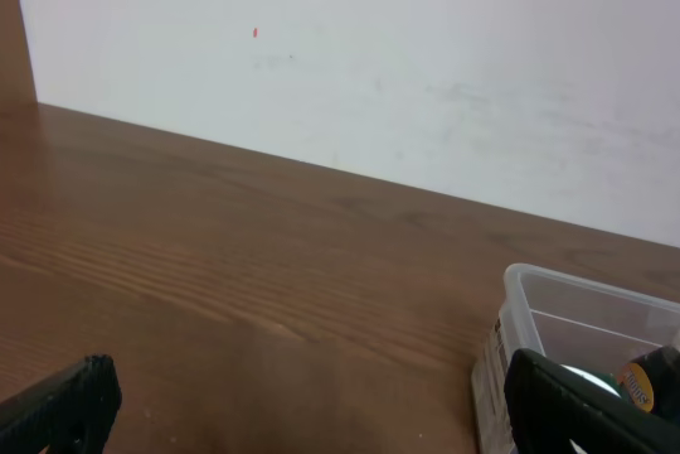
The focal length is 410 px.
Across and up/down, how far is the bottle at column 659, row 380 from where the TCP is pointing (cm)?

21.0 cm to the right; 11.2 cm down

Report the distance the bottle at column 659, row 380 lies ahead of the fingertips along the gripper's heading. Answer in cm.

10.4 cm

